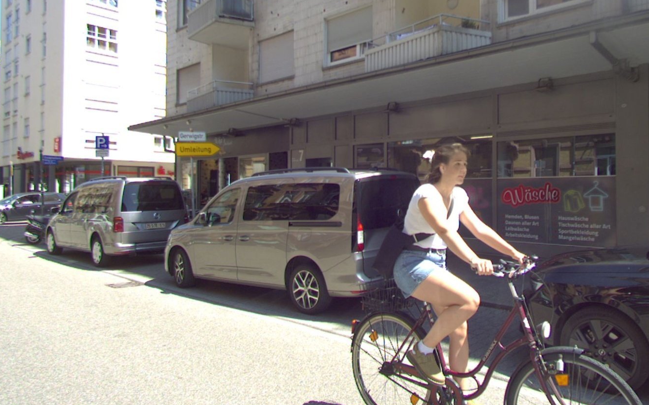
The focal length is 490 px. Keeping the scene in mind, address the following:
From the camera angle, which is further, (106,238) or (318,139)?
(318,139)

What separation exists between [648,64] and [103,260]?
409 inches

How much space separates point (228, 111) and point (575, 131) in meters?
8.70

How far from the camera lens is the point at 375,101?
1127cm

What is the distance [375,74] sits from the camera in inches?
367

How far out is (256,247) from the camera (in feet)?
21.7

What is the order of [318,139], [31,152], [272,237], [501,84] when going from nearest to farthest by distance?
1. [272,237]
2. [501,84]
3. [318,139]
4. [31,152]

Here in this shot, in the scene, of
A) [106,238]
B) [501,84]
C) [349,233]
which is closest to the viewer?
[349,233]

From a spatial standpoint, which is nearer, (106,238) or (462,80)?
(462,80)

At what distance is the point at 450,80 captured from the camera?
927 cm

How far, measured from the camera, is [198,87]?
17.5 meters

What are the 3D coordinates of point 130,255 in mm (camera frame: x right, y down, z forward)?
(-3745, 994, 9968)

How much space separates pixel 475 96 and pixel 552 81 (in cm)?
163

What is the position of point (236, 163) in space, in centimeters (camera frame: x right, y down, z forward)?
(-361, -160, 2063)

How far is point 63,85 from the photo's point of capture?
29070 mm

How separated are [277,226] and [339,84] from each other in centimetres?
456

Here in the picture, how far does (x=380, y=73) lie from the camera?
9.22 meters

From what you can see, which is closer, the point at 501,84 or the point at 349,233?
the point at 349,233

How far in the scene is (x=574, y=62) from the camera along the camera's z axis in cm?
776

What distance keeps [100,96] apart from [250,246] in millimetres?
27054

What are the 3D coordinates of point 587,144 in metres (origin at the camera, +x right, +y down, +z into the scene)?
(8.08, -1.73, 14.27)

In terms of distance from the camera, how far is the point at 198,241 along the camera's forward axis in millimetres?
7768

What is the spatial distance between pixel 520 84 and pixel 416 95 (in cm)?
223
